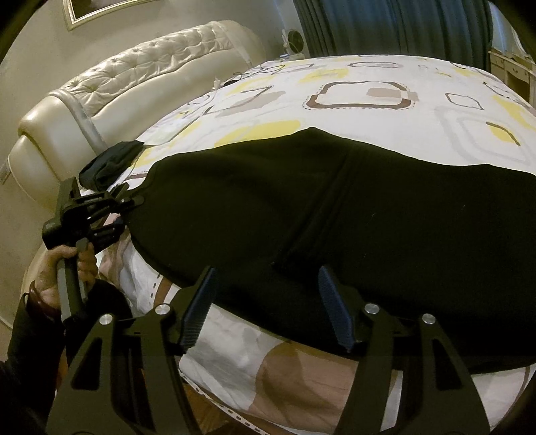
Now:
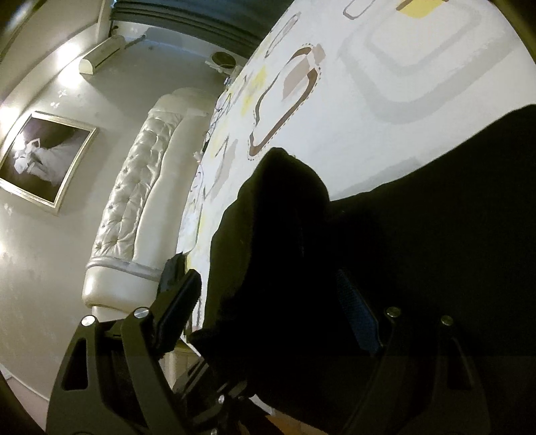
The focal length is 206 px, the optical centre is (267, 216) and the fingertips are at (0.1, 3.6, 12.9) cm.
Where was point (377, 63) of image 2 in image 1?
[463, 133]
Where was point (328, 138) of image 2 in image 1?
[411, 135]
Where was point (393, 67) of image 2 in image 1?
[470, 139]
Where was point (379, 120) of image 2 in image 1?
[458, 155]
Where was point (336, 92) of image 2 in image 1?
[424, 121]
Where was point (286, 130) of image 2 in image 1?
[364, 112]
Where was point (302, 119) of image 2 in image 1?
[386, 116]
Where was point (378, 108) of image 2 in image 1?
[458, 150]
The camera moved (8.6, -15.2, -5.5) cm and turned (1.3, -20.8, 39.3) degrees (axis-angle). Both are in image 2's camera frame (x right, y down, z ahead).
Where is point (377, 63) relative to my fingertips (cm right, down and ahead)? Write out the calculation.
Match in image 1: (463, 133)
Lens distortion: too large to triangulate
Depth by eye: about 15.9 cm
Right of the camera: about 12.4 cm
Down from the camera: about -17.3 cm
From the fingertips = (right, down, depth) - fingertips = (12.4, -17.3, 15.9) - (0.1, 3.6, 12.9) = (12.3, -20.9, 3.0) cm
Between the fingers? no
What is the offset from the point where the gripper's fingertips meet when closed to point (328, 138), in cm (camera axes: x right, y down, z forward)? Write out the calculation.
Match in image 1: (411, 135)
Lens distortion: too large to triangulate
Depth by eye: about 21.5 cm
Right of the camera: about 6.9 cm
Down from the camera: about -8.8 cm
From the fingertips = (right, down, depth) - fingertips = (6.9, -8.8, 21.5) - (0.1, 3.6, 12.9) = (6.8, -12.4, 8.6) cm
Between the fingers? no
